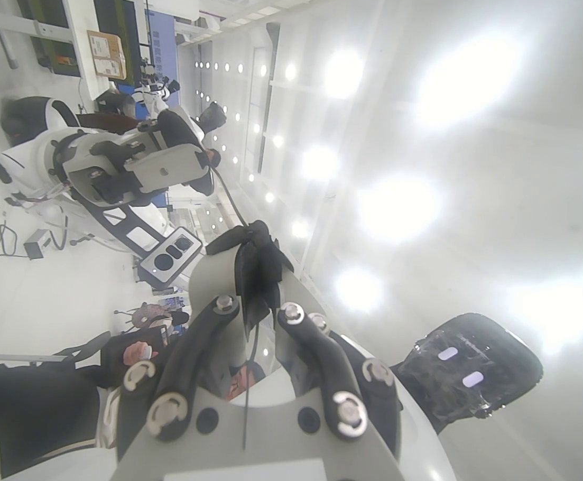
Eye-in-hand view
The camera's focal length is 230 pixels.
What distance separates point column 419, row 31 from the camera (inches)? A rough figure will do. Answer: roughly 136 inches
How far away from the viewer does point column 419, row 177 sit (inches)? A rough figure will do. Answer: roughly 141 inches
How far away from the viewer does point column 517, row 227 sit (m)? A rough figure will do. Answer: roughly 2.84 metres
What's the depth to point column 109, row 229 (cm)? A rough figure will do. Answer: roughly 21 centimetres
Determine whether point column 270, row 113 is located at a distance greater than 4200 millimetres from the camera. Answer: yes
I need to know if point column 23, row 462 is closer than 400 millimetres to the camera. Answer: no
